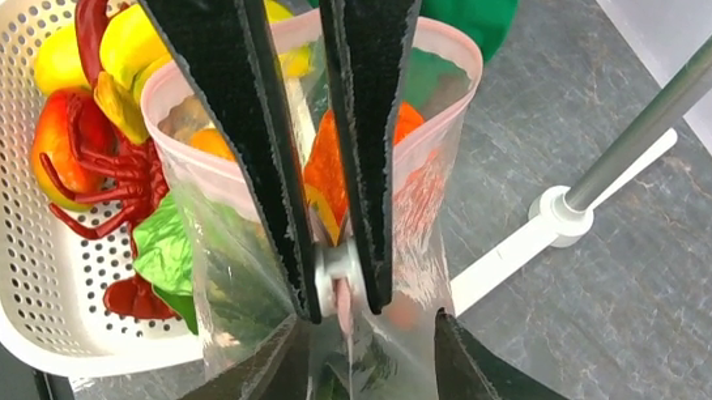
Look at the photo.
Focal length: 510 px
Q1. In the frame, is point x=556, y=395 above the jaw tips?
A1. no

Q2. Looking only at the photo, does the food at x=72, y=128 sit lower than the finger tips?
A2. no

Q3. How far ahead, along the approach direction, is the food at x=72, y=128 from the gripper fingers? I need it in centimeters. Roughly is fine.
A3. 26

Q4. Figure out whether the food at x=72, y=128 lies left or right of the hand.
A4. left

